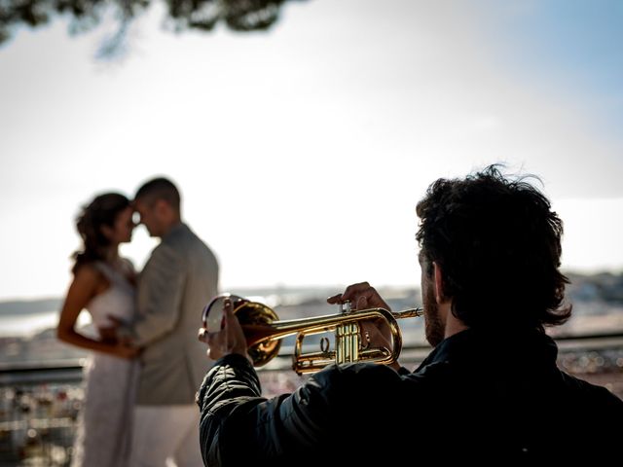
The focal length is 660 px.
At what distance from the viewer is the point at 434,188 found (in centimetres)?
134

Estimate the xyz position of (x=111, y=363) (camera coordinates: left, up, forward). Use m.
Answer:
(1.02, -0.66, 3.40)

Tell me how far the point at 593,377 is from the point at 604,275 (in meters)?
6.22

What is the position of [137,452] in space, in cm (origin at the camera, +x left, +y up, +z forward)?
(85, -107, 324)

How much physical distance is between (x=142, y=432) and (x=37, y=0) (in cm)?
339

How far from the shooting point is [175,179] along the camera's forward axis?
3.58 m

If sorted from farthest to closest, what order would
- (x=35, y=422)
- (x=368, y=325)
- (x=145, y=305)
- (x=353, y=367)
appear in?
(x=35, y=422) → (x=145, y=305) → (x=368, y=325) → (x=353, y=367)

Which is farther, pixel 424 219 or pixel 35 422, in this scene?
pixel 35 422

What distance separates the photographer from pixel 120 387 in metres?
3.40

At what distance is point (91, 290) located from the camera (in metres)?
3.47

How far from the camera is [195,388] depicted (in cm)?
331

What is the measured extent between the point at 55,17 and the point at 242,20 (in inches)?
54.7

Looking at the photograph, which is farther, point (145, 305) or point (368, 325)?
point (145, 305)

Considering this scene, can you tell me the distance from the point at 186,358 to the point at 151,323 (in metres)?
0.25

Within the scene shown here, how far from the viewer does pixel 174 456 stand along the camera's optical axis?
3350mm

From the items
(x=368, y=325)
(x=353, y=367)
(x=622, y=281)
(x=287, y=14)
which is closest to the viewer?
(x=353, y=367)

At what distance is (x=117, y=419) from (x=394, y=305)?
182 centimetres

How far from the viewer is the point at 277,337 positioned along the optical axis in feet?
6.73

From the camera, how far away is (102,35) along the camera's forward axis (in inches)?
187

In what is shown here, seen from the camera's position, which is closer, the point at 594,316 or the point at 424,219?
the point at 424,219

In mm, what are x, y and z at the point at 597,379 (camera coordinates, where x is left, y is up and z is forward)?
(-2086, -1069, 4852)

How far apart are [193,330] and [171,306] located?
0.20 m

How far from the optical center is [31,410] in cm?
412
